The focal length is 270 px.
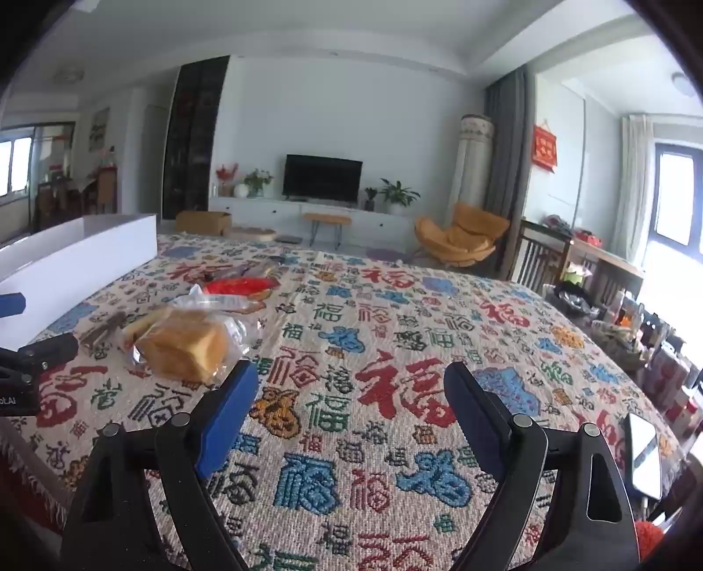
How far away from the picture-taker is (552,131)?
5.489 feet

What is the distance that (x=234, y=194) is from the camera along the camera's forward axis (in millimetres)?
2851

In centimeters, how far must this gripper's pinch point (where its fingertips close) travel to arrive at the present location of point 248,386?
5.2

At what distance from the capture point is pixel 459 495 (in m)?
0.151

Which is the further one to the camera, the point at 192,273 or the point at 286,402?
the point at 192,273

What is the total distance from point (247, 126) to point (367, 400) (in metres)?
3.323

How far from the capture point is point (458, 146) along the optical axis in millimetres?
2445

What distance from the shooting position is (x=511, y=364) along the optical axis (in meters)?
0.323

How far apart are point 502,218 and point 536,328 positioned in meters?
2.100

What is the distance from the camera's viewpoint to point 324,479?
0.161 metres

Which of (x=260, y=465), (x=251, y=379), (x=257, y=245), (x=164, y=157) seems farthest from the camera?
(x=164, y=157)

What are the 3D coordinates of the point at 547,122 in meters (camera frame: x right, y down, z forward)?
(1.858, -1.577, 1.646)

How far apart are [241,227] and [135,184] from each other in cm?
227.7

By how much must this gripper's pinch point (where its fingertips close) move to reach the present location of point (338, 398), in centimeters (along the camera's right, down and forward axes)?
(-1.1, 6.5, 11.5)

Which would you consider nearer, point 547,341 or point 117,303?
point 117,303

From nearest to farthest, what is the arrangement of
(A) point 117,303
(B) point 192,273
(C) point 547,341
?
(A) point 117,303
(C) point 547,341
(B) point 192,273

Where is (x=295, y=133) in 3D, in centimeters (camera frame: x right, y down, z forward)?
(-58.9, -176.1, 263.9)

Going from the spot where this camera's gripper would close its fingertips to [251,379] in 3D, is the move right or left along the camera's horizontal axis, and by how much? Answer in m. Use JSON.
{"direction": "left", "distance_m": 0.040}

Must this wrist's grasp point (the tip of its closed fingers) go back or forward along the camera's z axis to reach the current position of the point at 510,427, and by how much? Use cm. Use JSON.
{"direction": "back", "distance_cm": 6.7}

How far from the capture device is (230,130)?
2.600m

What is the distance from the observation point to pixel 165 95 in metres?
2.595

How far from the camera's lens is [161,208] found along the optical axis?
285.0 centimetres

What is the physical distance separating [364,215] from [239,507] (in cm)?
281.1

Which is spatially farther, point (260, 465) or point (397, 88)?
point (397, 88)

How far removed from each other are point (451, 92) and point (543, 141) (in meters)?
1.276

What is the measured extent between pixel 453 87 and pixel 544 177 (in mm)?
1511

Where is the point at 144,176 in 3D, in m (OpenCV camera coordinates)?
(-3.069, -1.726, 2.977)
